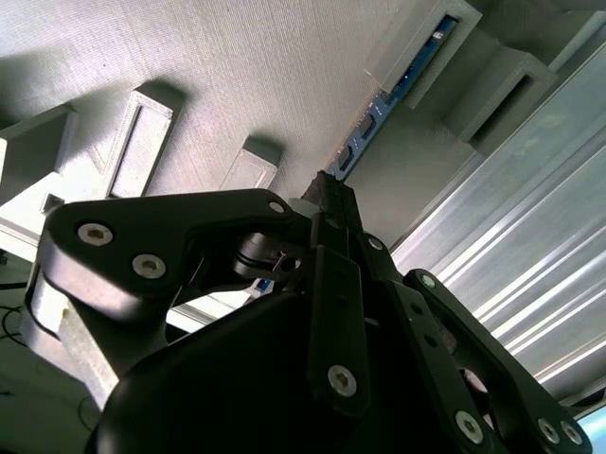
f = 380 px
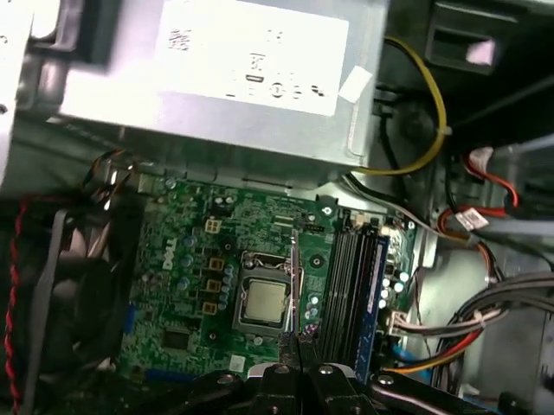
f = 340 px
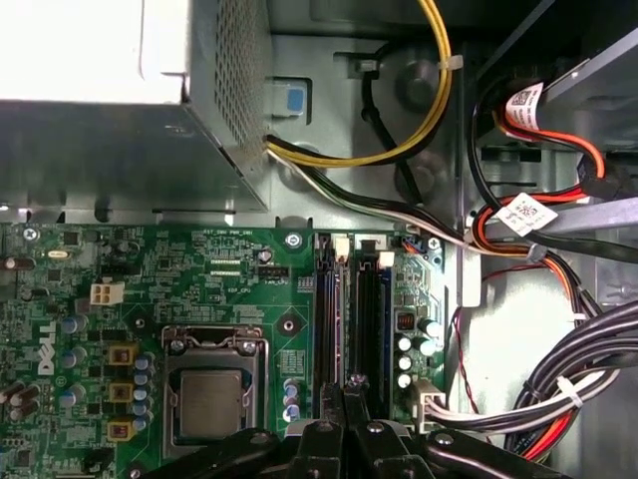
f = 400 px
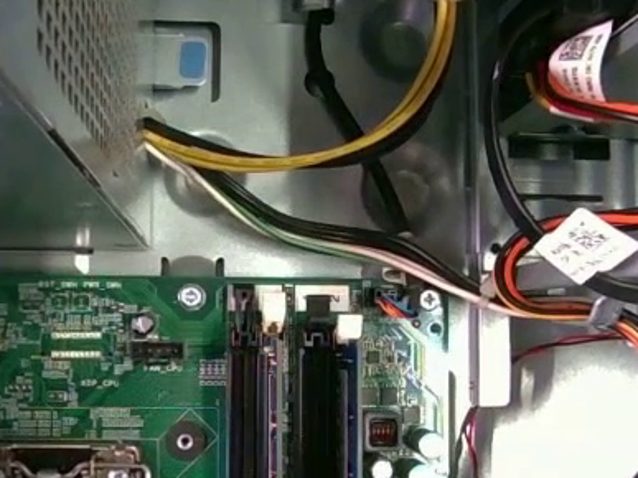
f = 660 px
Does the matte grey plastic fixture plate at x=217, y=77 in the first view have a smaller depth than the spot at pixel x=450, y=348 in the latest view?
yes
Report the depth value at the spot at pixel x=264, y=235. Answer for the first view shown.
110 mm
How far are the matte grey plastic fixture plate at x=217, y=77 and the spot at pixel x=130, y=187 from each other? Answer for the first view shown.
63 mm
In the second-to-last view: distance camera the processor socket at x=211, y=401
193 mm
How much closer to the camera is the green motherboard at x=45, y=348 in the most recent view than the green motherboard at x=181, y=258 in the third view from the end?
98 mm
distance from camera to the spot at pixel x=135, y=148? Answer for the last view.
169 mm
